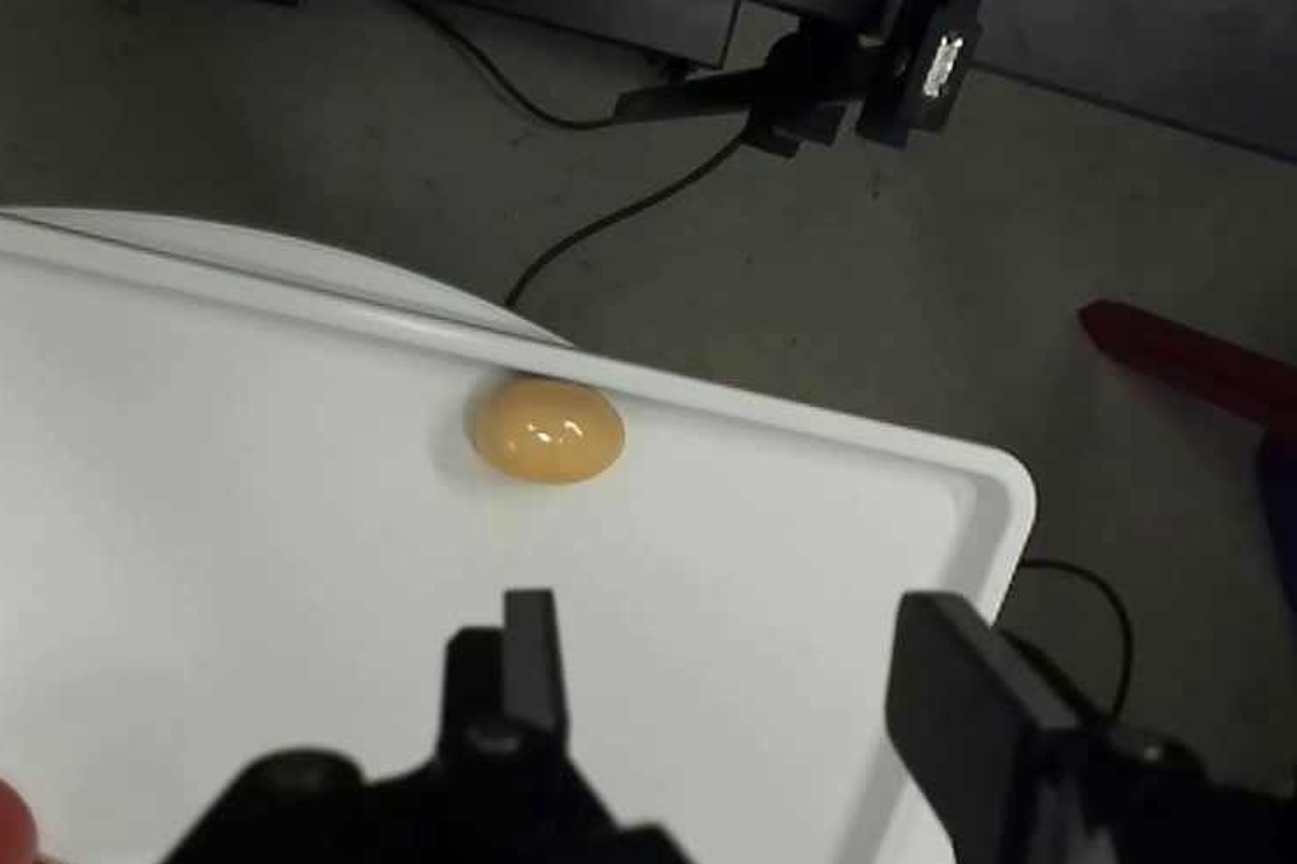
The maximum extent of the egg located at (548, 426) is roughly 65 mm.
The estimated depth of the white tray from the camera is 548 mm.
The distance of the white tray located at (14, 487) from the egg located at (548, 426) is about 230 mm.
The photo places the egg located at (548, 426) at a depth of 535 mm.
